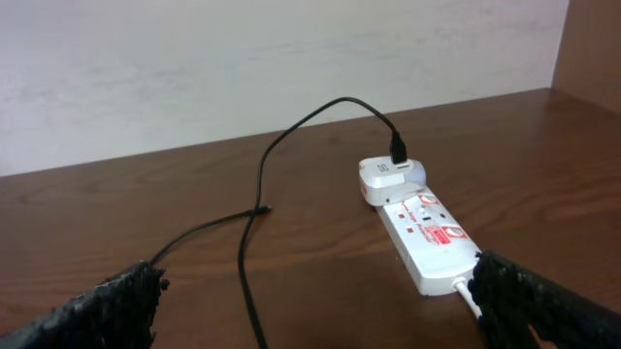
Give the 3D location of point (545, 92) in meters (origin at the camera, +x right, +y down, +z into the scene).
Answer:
(0.465, -0.157, 0.609)

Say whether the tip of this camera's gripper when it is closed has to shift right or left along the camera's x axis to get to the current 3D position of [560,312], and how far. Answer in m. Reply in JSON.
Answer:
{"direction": "right", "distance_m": 0.052}

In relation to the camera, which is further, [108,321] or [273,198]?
[273,198]

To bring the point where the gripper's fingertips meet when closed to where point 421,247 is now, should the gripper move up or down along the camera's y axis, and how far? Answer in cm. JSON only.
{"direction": "down", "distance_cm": 3.3}

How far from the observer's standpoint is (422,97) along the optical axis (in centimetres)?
60.7

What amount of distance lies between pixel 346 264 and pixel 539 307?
251mm

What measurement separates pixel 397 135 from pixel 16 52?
59.6 centimetres

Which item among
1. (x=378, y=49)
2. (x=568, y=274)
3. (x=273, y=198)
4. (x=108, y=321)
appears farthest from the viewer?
(x=378, y=49)

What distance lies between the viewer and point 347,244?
1.098 ft

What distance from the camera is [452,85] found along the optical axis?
1.978ft

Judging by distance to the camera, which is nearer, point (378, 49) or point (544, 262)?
point (544, 262)

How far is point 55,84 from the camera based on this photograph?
0.522 metres

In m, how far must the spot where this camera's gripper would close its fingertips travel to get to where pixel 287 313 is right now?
0.200

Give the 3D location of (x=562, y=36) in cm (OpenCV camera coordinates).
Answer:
(47.3, -25.4, 58.0)

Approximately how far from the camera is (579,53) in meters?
0.560

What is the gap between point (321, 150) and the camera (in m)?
0.521

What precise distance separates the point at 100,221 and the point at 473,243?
18.11 inches

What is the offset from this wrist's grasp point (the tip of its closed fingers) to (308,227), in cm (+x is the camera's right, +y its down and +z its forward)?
(0.1, 2.8, 27.1)

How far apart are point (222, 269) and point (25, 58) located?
49.0 cm

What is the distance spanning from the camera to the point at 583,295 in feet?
0.829

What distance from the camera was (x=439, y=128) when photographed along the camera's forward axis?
1.759 feet

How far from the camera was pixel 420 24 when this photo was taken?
21.25 inches

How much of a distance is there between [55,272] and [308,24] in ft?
1.603

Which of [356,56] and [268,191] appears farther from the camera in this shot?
[356,56]

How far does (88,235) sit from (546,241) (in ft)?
1.738

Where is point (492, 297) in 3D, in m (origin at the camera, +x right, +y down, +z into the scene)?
(0.051, 0.034, 0.086)

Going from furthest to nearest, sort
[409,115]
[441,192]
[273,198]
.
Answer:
1. [409,115]
2. [273,198]
3. [441,192]
